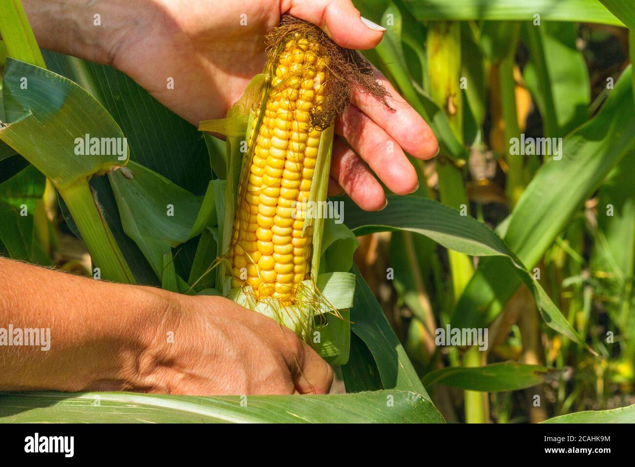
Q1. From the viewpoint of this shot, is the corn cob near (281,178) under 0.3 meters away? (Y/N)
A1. N

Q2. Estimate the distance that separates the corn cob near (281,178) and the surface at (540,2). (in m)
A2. approximately 0.219 meters

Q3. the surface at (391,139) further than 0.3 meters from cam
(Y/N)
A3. Y

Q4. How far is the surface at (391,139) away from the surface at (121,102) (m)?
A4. approximately 0.172 meters

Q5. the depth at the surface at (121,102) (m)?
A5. approximately 0.555 meters

